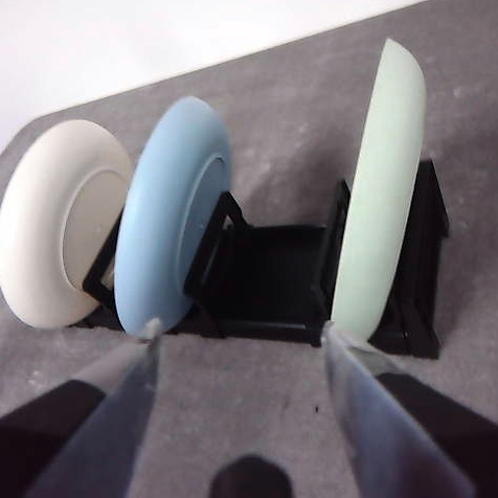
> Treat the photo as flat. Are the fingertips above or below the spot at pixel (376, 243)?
Below.
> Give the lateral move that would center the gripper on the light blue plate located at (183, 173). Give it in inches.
Left 1.5in.
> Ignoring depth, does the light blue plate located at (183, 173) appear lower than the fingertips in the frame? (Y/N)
N.
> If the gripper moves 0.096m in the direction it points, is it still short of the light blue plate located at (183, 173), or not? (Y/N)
Y.
